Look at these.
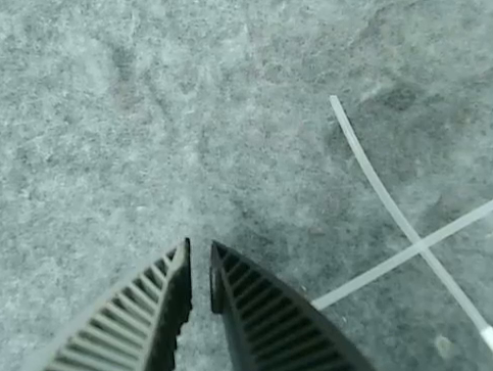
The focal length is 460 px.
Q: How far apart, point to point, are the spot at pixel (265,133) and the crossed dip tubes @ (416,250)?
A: 0.063 metres
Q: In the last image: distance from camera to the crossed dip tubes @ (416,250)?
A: 0.149 metres
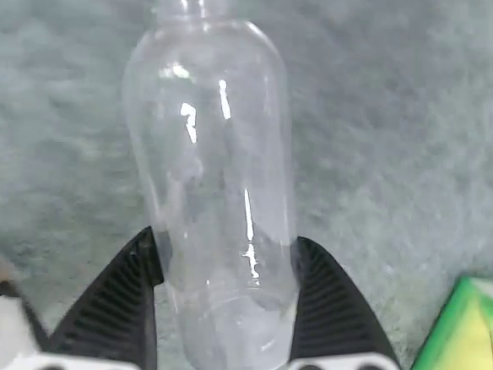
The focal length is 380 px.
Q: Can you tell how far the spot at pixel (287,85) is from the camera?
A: 0.192 metres
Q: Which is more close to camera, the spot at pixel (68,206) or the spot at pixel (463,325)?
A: the spot at pixel (68,206)
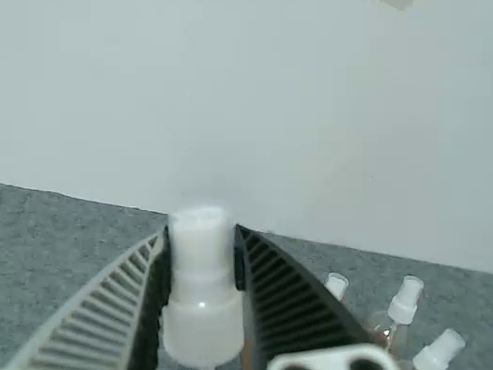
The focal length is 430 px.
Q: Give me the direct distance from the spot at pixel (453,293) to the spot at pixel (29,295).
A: 0.544 metres
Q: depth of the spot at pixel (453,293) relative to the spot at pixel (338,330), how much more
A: 0.532 metres
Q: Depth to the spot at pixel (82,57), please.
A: 0.438 metres
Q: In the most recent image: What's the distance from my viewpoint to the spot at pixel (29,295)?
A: 0.389 metres
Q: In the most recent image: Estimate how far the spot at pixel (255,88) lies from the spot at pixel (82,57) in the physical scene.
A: 0.188 metres
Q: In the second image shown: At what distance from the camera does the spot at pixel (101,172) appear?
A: 0.189 metres
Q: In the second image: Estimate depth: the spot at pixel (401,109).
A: 0.207 metres
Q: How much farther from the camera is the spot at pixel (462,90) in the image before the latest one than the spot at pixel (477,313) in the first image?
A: 0.066 metres
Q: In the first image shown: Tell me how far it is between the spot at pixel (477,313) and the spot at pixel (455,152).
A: 0.052 metres
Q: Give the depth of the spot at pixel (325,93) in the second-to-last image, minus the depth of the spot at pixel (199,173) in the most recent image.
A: -0.332 metres
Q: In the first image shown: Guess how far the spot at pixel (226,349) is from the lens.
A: 0.144 metres
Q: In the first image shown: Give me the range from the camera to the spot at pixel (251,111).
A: 0.162 metres
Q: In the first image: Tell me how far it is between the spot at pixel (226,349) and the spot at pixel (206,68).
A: 0.097 metres
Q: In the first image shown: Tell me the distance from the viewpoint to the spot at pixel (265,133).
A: 0.160 metres
